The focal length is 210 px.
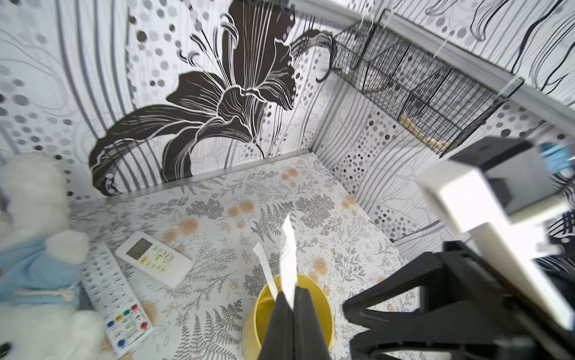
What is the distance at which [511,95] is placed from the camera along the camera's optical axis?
0.402 m

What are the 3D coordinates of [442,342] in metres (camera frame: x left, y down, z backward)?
(-0.083, 0.081, -0.109)

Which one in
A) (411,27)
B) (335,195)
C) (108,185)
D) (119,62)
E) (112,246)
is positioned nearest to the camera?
(119,62)

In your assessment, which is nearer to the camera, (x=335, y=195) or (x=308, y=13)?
(x=308, y=13)

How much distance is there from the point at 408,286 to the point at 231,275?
0.369 metres

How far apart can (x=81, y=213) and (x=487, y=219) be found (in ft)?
1.966

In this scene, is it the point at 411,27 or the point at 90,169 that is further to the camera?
the point at 411,27

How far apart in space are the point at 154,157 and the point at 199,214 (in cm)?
15.8

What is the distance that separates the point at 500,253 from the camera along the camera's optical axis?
0.362ft

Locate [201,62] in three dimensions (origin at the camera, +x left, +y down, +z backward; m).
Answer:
(0.166, -0.213, -0.405)

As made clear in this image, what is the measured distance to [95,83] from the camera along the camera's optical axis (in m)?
0.337

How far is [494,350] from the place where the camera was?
0.099 meters

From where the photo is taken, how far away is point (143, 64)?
35.7cm

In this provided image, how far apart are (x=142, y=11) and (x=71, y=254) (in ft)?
1.082

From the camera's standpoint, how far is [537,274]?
9.9 cm

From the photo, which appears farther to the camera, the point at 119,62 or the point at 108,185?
the point at 108,185

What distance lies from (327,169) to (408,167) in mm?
302

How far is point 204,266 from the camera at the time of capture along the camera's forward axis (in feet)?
1.408

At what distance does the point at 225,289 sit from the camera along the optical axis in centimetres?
41.4

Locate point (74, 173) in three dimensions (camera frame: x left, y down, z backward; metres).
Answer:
(0.409, -0.012, -0.404)

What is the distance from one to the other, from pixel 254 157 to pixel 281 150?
0.114 m

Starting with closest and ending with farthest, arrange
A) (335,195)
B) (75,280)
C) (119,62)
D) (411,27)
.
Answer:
(75,280), (119,62), (411,27), (335,195)

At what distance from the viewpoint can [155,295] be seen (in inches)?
14.72
